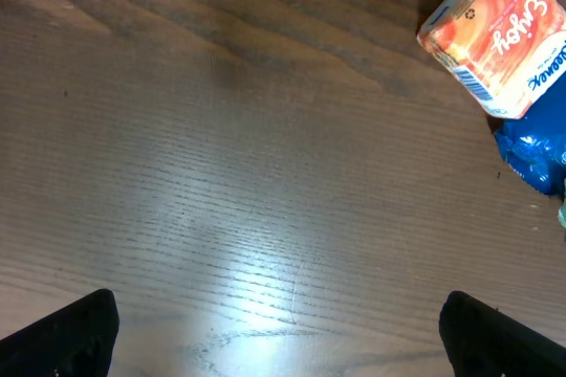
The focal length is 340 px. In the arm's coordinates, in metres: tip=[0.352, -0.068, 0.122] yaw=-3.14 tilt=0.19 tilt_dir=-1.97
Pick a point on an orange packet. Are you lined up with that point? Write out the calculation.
Orange packet: pixel (506, 43)
Where the gripper would land: (260, 183)
Error right in the picture ≈ 0.129 m
Error up in the picture ≈ 0.085 m
Picture right, in the arm's axes = (cos(yaw), sin(yaw)) = (cos(-3.14), sin(-3.14)) = (-1.000, -0.002)
Picture up, in the arm's axes = (-sin(yaw), cos(yaw)) = (0.002, -1.000)
Move = error right * picture right + error up * picture up = 0.129 * (-1.000, -0.002) + 0.085 * (0.002, -1.000) = (-0.129, -0.085) m
New position = tip + move = (0.352, -0.068) + (-0.129, -0.085) = (0.223, -0.153) m
Length of the move = sqrt((-0.129)^2 + (-0.085)^2) = 0.154 m
Lined up (within 0.02 m)? 0.154 >= 0.02, so no
